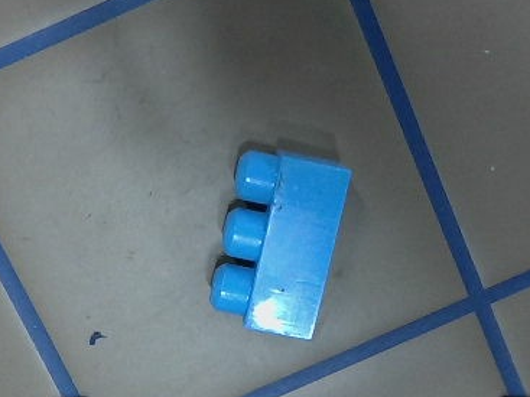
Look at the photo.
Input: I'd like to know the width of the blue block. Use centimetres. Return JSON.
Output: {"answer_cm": 5.7}
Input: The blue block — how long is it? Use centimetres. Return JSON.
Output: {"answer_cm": 9.4}
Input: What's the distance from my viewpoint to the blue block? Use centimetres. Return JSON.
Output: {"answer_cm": 34.9}
